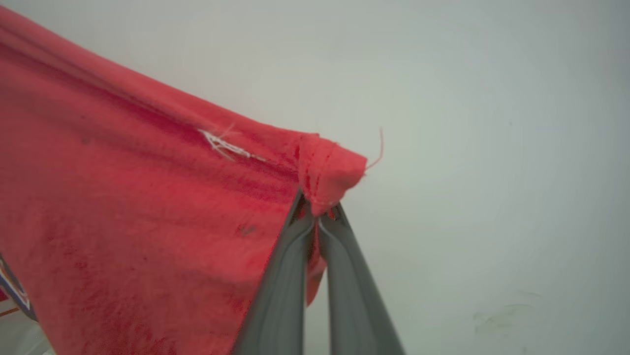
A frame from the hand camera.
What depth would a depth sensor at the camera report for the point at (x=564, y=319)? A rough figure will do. It's roughly 332 millimeters from the lens.
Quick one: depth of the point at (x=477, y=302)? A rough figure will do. Roughly 327 millimeters from the viewpoint.
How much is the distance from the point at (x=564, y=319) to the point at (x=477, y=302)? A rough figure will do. That's roughly 149 millimeters.
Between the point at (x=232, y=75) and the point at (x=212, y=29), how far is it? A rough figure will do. About 54 millimeters apart.
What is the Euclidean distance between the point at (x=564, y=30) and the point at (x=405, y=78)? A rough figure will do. Around 201 millimeters.
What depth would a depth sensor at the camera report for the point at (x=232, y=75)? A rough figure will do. Somewhere near 265 millimeters.
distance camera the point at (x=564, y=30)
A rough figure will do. It's 259 millimeters away.
